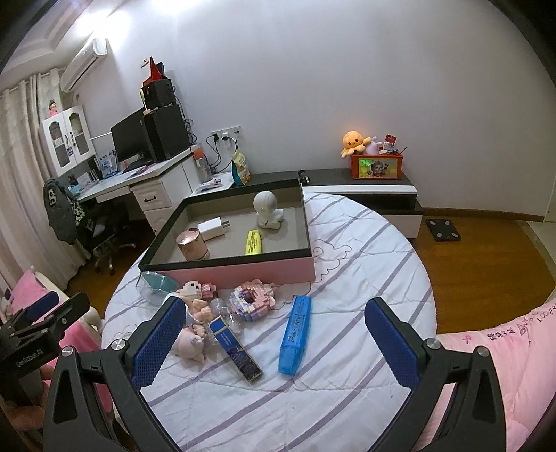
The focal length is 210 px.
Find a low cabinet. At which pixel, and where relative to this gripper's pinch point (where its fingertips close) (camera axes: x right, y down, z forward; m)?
[365, 195], offset (0.509, -0.278, 0.977)

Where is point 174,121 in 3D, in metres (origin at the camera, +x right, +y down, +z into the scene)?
(-0.700, -0.819, 1.224)

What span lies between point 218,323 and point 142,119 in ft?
4.795

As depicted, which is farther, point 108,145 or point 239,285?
point 108,145

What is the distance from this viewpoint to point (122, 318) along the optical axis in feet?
0.925

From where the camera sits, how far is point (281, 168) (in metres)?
1.502

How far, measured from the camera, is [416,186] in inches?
52.44

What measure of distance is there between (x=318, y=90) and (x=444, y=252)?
134.4 cm

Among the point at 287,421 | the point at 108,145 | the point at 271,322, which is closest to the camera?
the point at 287,421

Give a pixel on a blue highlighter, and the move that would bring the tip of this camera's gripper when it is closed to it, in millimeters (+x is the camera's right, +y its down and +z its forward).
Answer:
(295,334), offset (23, 70, 93)

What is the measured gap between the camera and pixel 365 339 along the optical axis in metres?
0.206

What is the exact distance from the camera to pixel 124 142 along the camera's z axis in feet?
4.544

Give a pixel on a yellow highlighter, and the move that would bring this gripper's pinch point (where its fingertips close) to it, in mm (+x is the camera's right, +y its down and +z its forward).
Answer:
[254, 242], offset (-34, -29, 231)

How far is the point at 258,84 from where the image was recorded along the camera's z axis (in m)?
1.149

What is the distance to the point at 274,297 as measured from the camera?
0.286 m

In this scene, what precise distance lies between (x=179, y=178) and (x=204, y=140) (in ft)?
1.298

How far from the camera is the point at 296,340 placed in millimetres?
214

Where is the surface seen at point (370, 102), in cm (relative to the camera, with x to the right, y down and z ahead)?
(62.0, -87.9, 107.6)

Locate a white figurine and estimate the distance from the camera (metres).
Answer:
(267,210), 0.379 metres

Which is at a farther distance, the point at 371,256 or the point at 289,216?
the point at 289,216

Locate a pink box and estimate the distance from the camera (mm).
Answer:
(243, 271), 288 mm

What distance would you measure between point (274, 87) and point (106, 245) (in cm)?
196.7

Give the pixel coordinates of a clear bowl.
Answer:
(155, 284)
